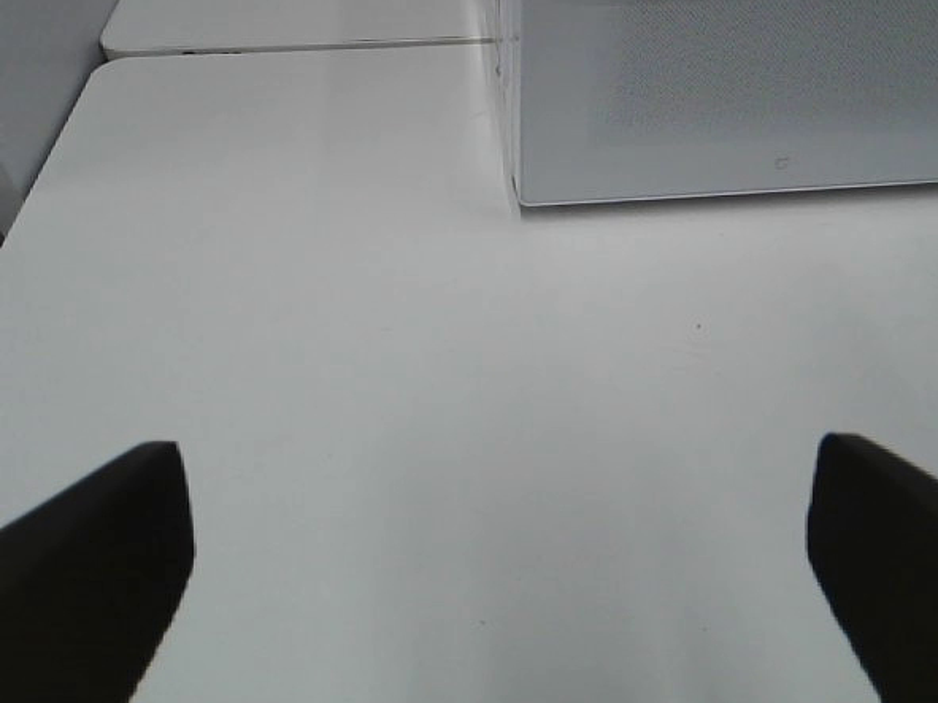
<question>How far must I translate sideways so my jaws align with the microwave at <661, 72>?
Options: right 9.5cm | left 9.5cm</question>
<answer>right 9.5cm</answer>
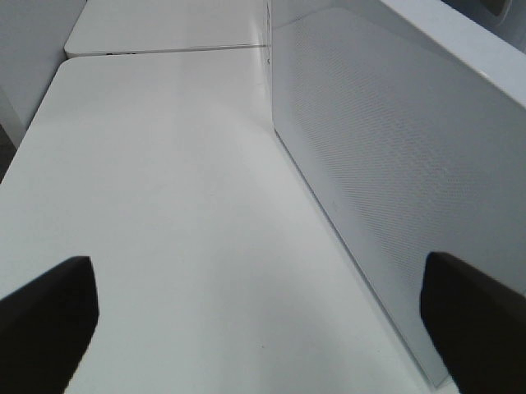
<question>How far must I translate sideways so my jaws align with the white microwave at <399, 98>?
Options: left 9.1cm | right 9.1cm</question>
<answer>right 9.1cm</answer>
